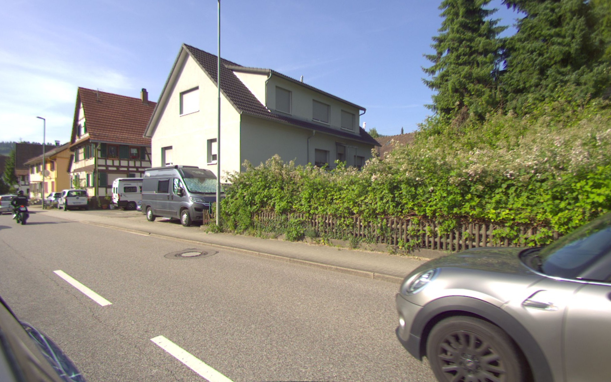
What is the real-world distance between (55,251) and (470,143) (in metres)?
13.7

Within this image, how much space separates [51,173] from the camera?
37.9 meters

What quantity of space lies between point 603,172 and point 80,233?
609 inches

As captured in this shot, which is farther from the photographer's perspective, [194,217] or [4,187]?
[4,187]

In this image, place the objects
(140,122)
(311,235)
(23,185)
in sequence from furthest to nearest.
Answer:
1. (23,185)
2. (140,122)
3. (311,235)

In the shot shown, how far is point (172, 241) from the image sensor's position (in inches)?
395

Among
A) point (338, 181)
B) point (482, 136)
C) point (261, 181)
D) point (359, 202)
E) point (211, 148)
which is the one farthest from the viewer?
point (211, 148)

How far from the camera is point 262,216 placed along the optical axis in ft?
32.0

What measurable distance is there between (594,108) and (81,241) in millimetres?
17457

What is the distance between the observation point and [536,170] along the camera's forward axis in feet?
18.4

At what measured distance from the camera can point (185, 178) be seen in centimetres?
1336

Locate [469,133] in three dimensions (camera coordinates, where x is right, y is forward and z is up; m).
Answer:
(6.47, 12.17, 2.09)

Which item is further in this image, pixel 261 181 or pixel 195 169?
pixel 195 169

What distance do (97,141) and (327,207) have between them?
26.7 metres

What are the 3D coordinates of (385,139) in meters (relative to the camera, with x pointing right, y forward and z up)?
(9.52, 35.58, 5.53)

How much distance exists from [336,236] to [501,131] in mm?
7593

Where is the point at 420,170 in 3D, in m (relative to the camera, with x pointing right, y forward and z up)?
(2.58, 6.84, 0.41)

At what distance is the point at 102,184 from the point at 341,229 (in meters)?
27.2

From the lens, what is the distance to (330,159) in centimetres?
2042

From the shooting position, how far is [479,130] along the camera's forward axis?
12.6 metres

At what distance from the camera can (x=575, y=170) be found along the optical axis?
531 centimetres

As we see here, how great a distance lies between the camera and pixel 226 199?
10.9 metres

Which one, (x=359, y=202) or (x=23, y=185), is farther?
(x=23, y=185)
